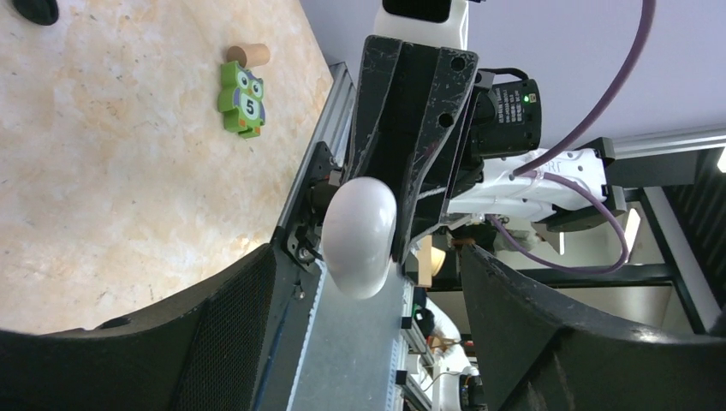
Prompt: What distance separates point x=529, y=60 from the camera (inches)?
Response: It's about 25.0 inches away.

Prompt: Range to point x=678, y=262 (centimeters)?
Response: About 384.8 centimeters.

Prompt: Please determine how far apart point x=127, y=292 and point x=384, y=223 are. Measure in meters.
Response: Looks like 0.230 meters.

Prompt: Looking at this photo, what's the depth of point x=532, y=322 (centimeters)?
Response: I'd estimate 8.5 centimeters.

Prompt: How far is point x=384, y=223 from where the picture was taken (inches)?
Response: It's roughly 5.2 inches from the lens.

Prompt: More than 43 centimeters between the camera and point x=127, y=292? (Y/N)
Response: N

